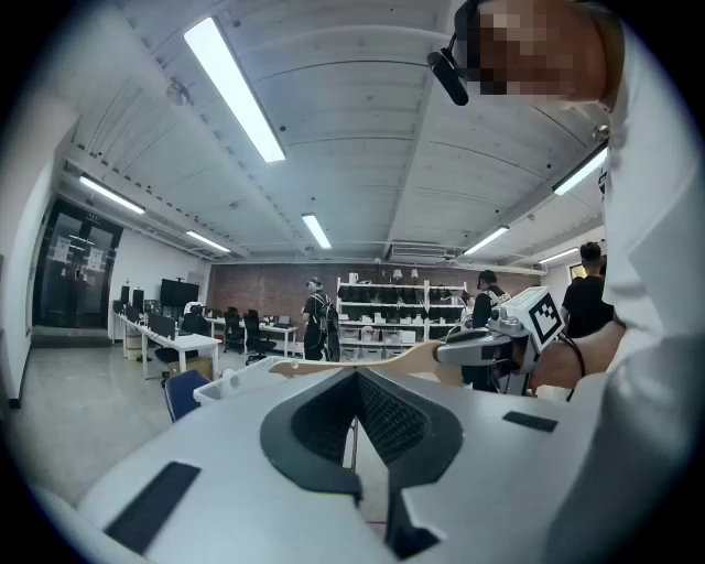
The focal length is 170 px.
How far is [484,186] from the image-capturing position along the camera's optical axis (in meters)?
1.695

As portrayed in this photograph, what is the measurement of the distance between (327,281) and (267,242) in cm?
186.4

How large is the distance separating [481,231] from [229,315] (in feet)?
19.988

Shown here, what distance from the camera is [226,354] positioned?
3.325 metres

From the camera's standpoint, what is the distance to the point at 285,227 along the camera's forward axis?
304.4 cm

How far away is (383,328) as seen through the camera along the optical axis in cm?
356.2

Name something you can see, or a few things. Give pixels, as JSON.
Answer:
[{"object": "hanger", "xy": [408, 356]}]

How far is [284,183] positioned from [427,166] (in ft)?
6.053

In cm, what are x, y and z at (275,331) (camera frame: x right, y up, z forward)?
(-177.6, -114.6, 365.8)

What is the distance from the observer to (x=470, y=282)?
13.013 ft

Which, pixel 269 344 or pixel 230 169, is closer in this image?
pixel 230 169

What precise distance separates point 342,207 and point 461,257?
11.075ft

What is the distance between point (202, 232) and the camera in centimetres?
290.8

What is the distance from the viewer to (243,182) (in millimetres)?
1729

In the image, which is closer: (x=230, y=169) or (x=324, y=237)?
(x=230, y=169)

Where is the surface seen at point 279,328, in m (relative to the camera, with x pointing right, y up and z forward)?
(-1.729, -1.114, 3.747)

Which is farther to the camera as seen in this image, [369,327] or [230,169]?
[369,327]

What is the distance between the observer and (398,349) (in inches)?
132.82
